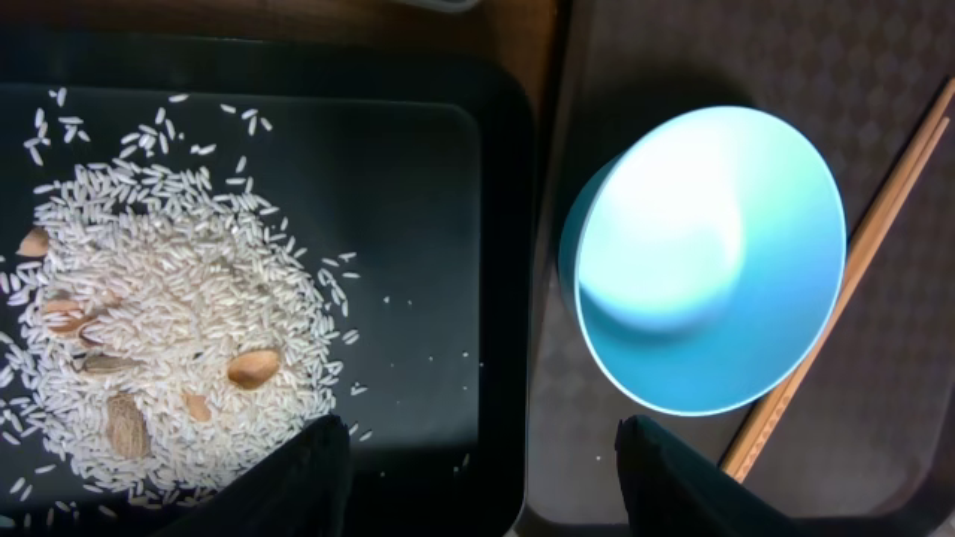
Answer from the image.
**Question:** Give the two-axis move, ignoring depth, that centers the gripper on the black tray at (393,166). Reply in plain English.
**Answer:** You point straight at the black tray at (393,166) after moving 3.5 cm to the left and 2.3 cm up.

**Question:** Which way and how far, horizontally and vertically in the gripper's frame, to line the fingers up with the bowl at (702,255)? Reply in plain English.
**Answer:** The in-plane displacement from the gripper axis to the bowl at (702,255) amounts to 10.7 cm to the right and 2.5 cm down.

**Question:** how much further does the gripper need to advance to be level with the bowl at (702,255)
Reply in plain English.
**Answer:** Along where the gripper points, the separation between its tips and the bowl at (702,255) is 14.2 cm.

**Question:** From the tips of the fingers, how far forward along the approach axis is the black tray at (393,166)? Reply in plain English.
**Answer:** The axial distance from the jaws to the black tray at (393,166) is 12.3 cm.

